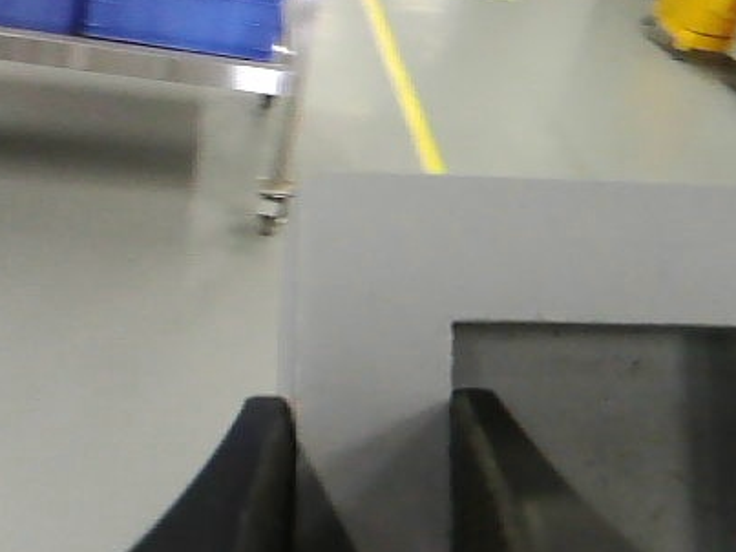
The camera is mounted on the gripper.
Does point [536, 264] appear closer to the camera than point [39, 293] in this picture? Write 1 for yes and 0 for no. Answer: 1
How far is point [95, 278] from where the picture was taken? Answer: 1.83 m
camera to point [393, 291] distance pls Answer: 0.12 m
Camera-to-point [289, 101] range? Answer: 1.96 m
